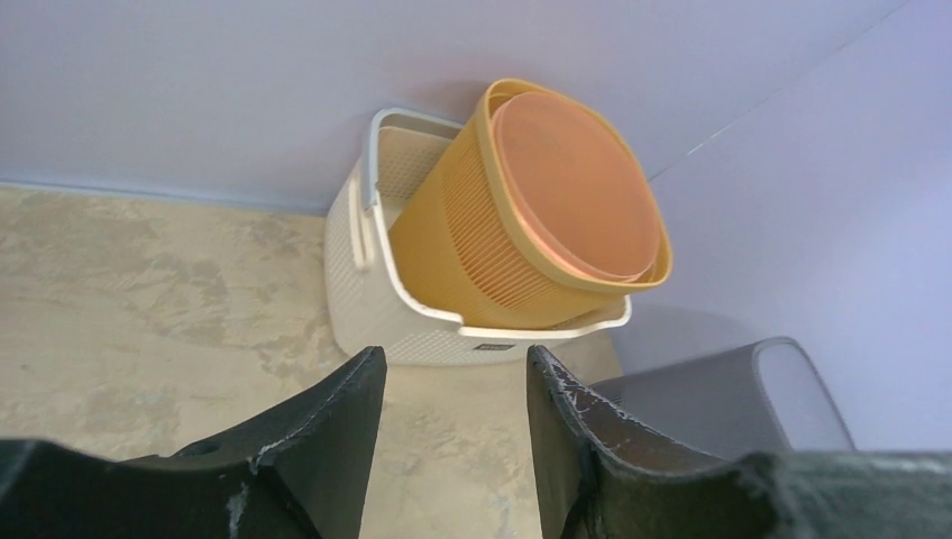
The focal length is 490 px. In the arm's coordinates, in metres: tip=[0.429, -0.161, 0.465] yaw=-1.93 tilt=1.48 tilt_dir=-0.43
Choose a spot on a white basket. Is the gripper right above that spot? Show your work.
White basket: at (378, 317)
Going straight down, the gripper lands at: (200, 524)
Error right in the image ≈ 0.093 m
Error up in the image ≈ 0.190 m
Image right, in the arm's axes = (cos(yaw), sin(yaw)) = (cos(-1.93), sin(-1.93)) = (-0.352, -0.936)
Image up, in the arm's axes = (-sin(yaw), cos(yaw)) = (0.936, -0.352)
Move = error right * image right + error up * image up = 0.093 * (-0.352, -0.936) + 0.190 * (0.936, -0.352) = (0.145, -0.154) m
Target = tip + move = (0.429, -0.161) + (0.145, -0.154) = (0.574, -0.315) m
Distance to move = sqrt(0.145^2 + (-0.154)^2) = 0.212 m
Lined up (within 0.02 m)? 0.212 >= 0.02, so no
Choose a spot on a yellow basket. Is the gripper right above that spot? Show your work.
Yellow basket: at (474, 268)
Going straight down, the gripper lands at: (200, 524)
Error right in the image ≈ 0.150 m
Error up in the image ≈ 0.219 m
Image right, in the arm's axes = (cos(yaw), sin(yaw)) = (cos(-1.93), sin(-1.93)) = (-0.352, -0.936)
Image up, in the arm's axes = (-sin(yaw), cos(yaw)) = (0.936, -0.352)
Move = error right * image right + error up * image up = 0.150 * (-0.352, -0.936) + 0.219 * (0.936, -0.352) = (0.152, -0.217) m
Target = tip + move = (0.429, -0.161) + (0.152, -0.217) = (0.581, -0.378) m
Distance to move = sqrt(0.152^2 + (-0.217)^2) = 0.265 m
Lined up (within 0.02 m)? 0.265 >= 0.02, so no
